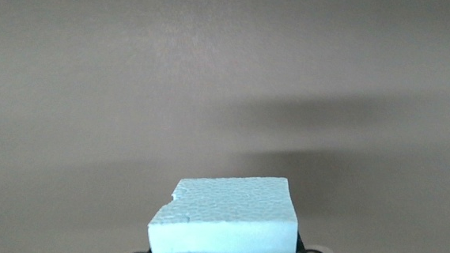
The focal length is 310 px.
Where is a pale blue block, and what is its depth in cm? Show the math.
Position in the image: (224, 237)
Edge pixels: (150, 246), (296, 246)
Span in pixels = 296 - 150 = 146 px
True span ≈ 5.5 cm
Depth = focal length × true span / span in pixels = 310 × 5.5 / 146 = 11.7 cm
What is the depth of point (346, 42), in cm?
28.3
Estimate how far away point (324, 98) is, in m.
0.293
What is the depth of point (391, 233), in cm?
31.9
